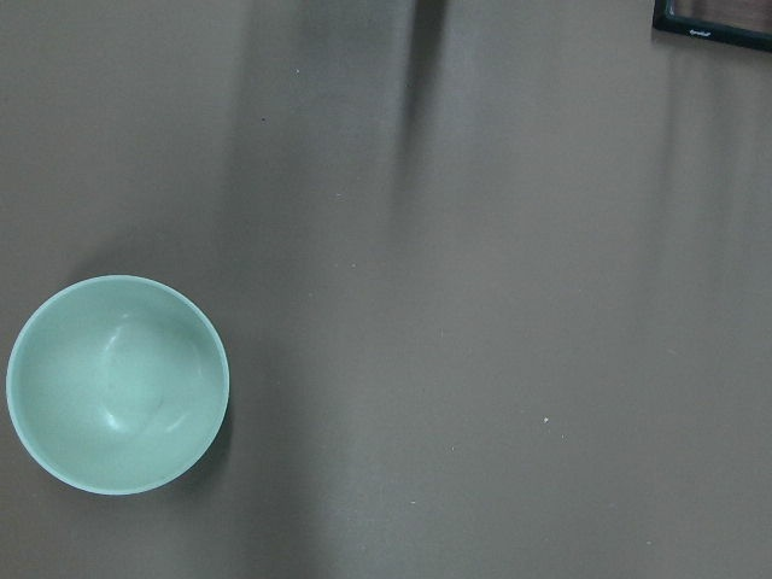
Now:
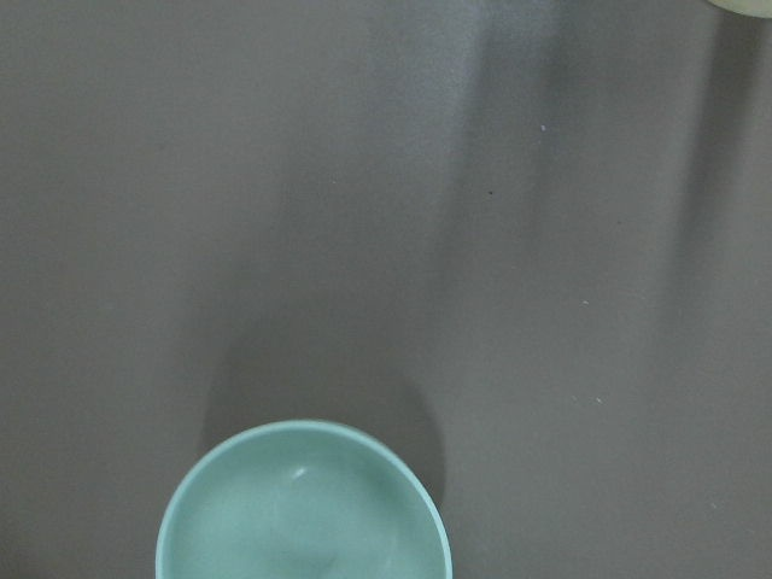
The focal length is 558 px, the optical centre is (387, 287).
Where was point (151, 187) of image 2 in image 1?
[1, 129]
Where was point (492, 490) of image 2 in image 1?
[281, 338]
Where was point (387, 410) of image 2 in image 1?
[197, 286]
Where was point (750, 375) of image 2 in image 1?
[458, 239]
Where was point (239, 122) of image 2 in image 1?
[68, 76]
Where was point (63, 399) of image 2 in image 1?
out of view
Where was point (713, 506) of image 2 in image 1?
[440, 334]
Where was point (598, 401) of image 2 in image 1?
[353, 266]
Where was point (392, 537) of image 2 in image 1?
[205, 378]
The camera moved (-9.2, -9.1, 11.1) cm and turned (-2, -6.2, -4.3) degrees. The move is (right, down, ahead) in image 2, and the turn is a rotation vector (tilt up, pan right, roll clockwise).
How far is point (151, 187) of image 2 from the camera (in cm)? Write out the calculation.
Match in image 1: (1, 129)
Lens distortion: small
Without the rotation = (1, 129) rotated by (2, 6.2, 4.3) degrees = (93, 94)
Disparity in y = 94 - 187 = -93 px
Pixels from centre = 94 - 287 = -193 px
Depth = (focal length * move down - pixels from centre * move ahead) / disparity = (558 * (-9.1) - (-193) * 11.1) / (-93) = (-5077.8 - (-2142.3)) / (-93) = -2935.5 / (-93) = 31.6 cm
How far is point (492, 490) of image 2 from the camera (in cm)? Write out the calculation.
Match in image 1: (281, 338)
Lens distortion: small
Without the rotation = (281, 338) rotated by (2, 6.2, 4.3) degrees = (340, 312)
Disparity in y = 312 - 490 = -178 px
Pixels from centre = 312 - 287 = 25 px
Depth = (focal length * move down - pixels from centre * move ahead) / disparity = (558 * (-9.1) - 25 * 11.1) / (-178) = (-5077.8 - 277.5) / (-178) = -5355.3 / (-178) = 30.1 cm
